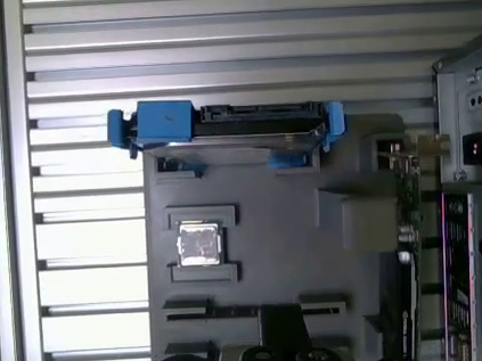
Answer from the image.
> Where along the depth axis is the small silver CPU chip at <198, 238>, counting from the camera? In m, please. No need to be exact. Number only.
0.36
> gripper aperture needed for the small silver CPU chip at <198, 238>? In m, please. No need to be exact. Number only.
0.03
